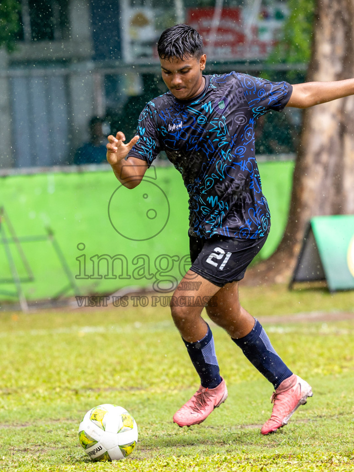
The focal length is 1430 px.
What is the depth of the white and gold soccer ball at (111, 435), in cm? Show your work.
Edge pixels: (78, 431), (137, 431)
Actual size ≈ 30.9 cm
Apparent size = 137 − 78 = 59 px
Distance = focal length × actual size ÷ apparent size = 1430 × 30.9 ÷ 59 = 748.9 cm
